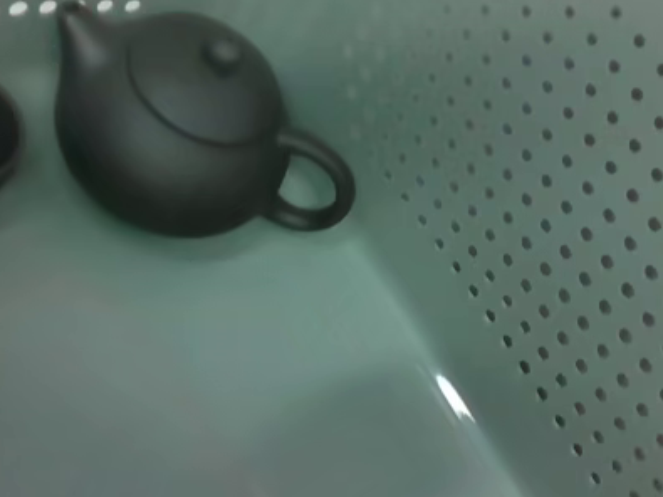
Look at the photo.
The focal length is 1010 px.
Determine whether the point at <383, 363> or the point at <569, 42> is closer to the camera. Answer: the point at <569, 42>
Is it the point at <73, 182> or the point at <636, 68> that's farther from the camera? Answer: the point at <73, 182>
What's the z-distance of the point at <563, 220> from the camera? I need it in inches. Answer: 12.6 inches
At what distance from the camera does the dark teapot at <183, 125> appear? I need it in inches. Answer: 12.6 inches
